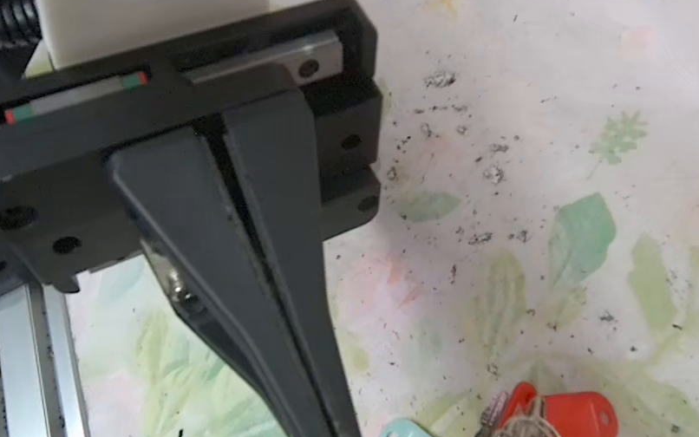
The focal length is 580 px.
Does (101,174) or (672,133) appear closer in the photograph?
(101,174)

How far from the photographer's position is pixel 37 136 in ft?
0.43

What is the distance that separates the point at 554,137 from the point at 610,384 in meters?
0.13

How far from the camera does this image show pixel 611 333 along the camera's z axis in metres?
0.26

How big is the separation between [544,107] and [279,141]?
227mm

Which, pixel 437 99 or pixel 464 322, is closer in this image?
pixel 464 322

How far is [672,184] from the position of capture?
11.16 inches

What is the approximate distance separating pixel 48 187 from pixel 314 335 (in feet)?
0.21

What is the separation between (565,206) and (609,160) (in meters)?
0.04

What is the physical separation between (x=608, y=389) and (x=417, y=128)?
166mm

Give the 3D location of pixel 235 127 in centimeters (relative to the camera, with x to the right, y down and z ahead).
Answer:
(-2.5, -1.9, 13.6)

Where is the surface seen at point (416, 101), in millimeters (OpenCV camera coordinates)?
(41, -63, 344)

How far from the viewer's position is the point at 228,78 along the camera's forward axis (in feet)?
0.47

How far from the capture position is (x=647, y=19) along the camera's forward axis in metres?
0.33

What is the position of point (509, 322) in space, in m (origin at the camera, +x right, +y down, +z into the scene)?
(0.078, 0.048, 0.272)

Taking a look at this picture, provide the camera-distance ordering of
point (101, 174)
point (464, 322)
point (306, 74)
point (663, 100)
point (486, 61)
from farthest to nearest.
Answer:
point (486, 61)
point (663, 100)
point (464, 322)
point (306, 74)
point (101, 174)

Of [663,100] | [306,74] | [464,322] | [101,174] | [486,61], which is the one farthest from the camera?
[486,61]

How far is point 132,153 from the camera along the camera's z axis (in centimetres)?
13.1

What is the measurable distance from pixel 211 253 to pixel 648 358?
21.1 centimetres

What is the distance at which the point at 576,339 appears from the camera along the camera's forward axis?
0.855 ft

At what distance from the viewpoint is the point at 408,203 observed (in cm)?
31.4

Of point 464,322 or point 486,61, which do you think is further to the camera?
point 486,61

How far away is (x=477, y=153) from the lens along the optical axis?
318 mm
